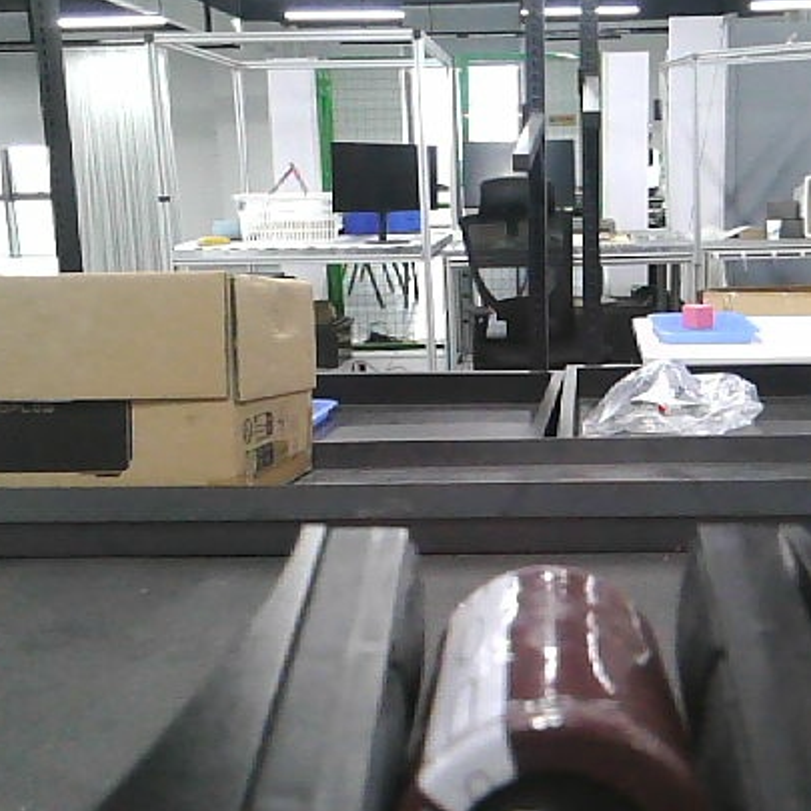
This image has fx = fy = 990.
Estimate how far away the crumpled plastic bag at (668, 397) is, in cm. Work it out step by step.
Real size ≈ 25.5 cm
Endpoints: (599, 399), (757, 396)
Apparent size = √((757 - 599)² + (399 - 396)²) = 158 px
Depth = focal length × real size / apparent size = 990 × 25.5 / 158 = 159.8 cm
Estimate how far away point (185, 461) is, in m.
1.02
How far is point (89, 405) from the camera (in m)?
1.02
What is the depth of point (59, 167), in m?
1.95
